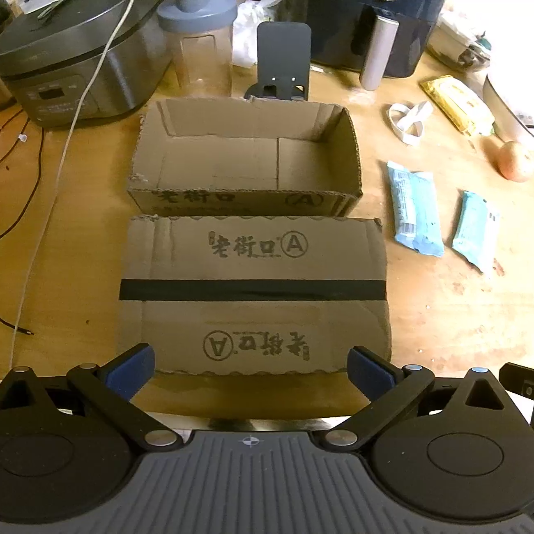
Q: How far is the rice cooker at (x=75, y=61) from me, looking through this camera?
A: It's roughly 240 millimetres from the lens.
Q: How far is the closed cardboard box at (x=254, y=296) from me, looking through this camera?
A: It's roughly 238 millimetres from the lens.
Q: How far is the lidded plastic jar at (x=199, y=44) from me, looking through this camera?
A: It's roughly 268 millimetres from the lens.
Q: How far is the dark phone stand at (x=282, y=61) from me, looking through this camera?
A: It's roughly 309 millimetres from the lens.
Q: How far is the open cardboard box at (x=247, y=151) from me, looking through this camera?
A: It's roughly 367 millimetres from the lens.
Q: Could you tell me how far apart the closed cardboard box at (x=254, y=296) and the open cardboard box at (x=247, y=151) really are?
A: I'd say 216 millimetres.
